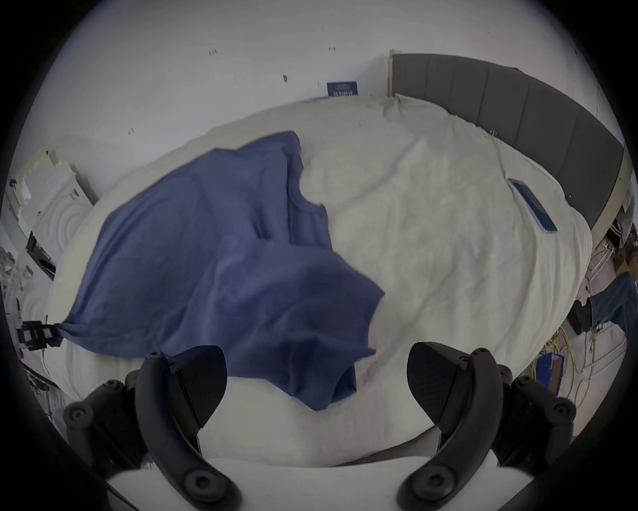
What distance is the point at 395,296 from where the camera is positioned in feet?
0.519

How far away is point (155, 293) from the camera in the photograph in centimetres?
17.9

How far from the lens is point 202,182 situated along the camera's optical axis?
305mm

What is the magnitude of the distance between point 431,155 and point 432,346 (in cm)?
36.4

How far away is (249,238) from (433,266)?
7.89 inches

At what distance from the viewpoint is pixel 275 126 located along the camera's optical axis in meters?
0.488

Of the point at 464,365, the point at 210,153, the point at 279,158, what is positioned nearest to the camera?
the point at 464,365

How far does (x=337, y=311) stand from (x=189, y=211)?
11.51 inches

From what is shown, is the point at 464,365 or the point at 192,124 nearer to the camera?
the point at 464,365

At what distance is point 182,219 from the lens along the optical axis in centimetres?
25.8

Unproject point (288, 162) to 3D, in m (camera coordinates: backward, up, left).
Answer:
(-0.296, 0.159, 0.053)

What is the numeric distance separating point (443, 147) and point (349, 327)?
42.4 centimetres

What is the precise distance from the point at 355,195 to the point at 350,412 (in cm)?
24.3

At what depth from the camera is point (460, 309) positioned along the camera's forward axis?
0.140 meters

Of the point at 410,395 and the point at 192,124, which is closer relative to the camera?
the point at 410,395

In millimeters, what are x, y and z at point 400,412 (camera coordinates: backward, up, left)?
(-103, -119, -62)

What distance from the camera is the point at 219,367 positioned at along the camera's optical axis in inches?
3.14

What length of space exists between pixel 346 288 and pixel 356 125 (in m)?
0.453

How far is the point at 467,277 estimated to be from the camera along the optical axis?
157 mm

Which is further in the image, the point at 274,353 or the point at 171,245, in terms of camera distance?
the point at 171,245

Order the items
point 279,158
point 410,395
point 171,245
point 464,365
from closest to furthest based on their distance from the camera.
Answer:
1. point 464,365
2. point 410,395
3. point 171,245
4. point 279,158

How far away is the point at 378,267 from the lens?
0.177 meters

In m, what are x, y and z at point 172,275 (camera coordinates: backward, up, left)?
(-0.195, -0.025, 0.189)
